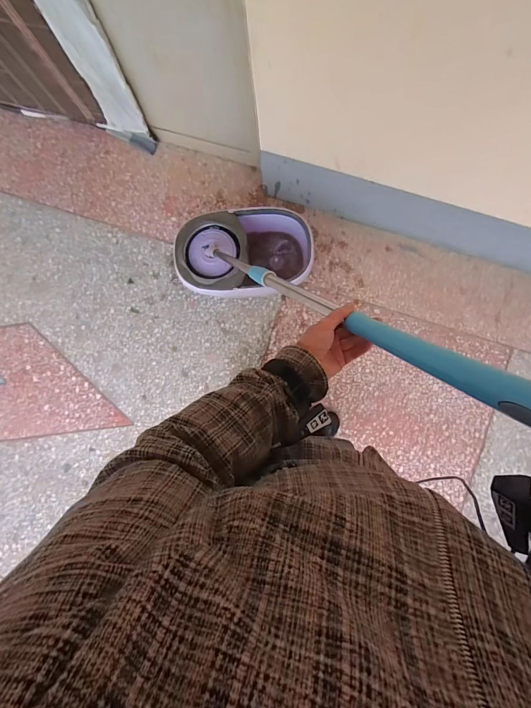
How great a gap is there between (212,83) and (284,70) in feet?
0.765

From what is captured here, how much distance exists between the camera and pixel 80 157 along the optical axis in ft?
4.488

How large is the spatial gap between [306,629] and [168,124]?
1.499 meters

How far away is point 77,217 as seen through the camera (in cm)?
136.7

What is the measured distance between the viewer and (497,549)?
0.226m

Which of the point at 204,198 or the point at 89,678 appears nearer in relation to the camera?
the point at 89,678

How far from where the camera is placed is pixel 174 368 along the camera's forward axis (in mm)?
1327

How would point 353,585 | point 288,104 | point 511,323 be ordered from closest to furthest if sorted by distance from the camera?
point 353,585 < point 288,104 < point 511,323

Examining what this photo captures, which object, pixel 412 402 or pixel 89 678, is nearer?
pixel 89 678

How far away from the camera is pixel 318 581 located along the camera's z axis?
172mm

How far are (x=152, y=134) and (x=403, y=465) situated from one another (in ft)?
5.113

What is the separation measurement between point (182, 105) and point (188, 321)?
70.7 centimetres

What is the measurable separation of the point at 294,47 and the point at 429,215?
691 mm

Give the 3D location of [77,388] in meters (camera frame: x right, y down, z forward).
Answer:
(-0.711, 0.132, 1.322)

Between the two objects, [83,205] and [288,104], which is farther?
[83,205]

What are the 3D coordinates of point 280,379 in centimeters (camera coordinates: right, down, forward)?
(1.8, 3.0, 41.6)

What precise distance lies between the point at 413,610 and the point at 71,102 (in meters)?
1.632

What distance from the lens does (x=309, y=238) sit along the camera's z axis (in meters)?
1.103

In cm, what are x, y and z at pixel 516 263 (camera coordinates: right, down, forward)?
(91.1, -32.8, 127.3)

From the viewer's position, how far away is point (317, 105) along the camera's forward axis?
94.9cm

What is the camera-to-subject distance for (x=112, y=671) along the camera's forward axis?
12.0 centimetres

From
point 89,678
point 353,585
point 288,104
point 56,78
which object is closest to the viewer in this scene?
point 89,678

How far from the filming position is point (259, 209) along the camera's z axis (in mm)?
1186
